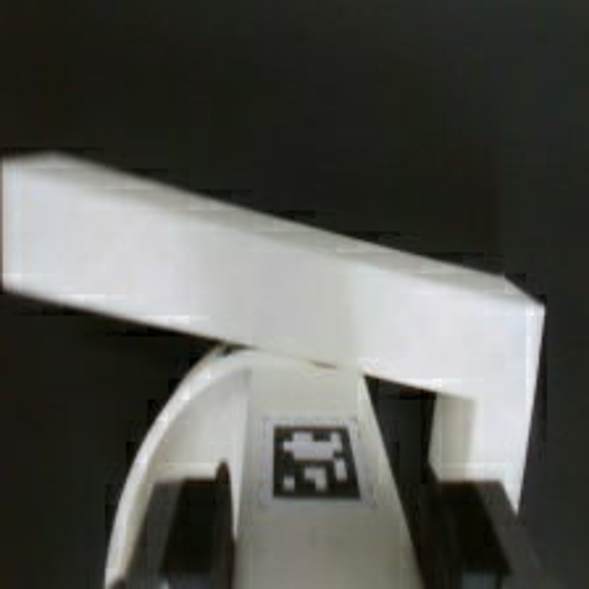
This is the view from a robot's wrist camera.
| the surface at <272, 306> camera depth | 13 cm. |
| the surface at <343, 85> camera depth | 15 cm. |
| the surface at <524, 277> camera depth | 17 cm. |
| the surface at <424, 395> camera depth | 17 cm. |
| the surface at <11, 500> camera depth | 17 cm. |
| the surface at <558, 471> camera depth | 18 cm. |
